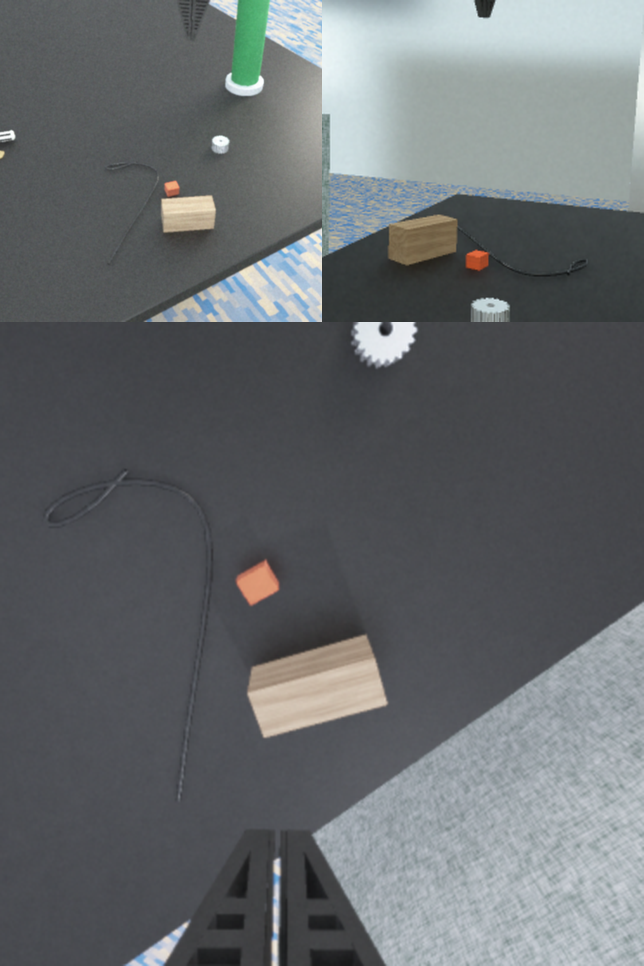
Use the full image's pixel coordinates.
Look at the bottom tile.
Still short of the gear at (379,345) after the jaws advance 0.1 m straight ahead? Yes.
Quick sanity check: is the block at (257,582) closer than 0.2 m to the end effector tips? No.
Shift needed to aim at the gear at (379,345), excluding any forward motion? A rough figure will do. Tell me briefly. Move 0.05 m right and 0.11 m up to align with the gear at (379,345).
